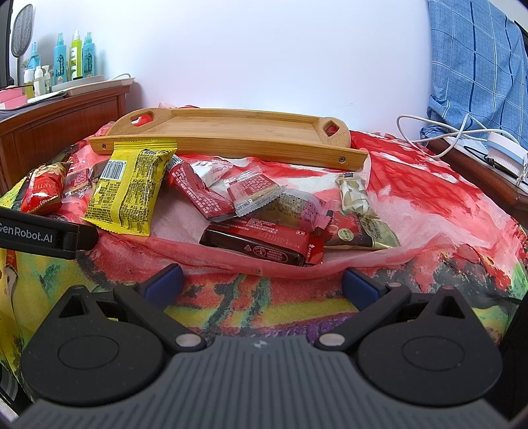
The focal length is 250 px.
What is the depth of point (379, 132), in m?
0.682
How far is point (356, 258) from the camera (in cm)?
15.4
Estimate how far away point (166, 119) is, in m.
0.460
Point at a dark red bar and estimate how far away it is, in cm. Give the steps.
Location: (261, 244)
Opposite edges: (208, 226), (322, 254)
Size in the image = √((322 − 208)² + (254 − 226)²) = 117 px
Physical size ≈ 7.8 cm
Distance from the camera = focal length × physical size ÷ size in the image = 250 × 7.8 ÷ 117 = 16.7 cm
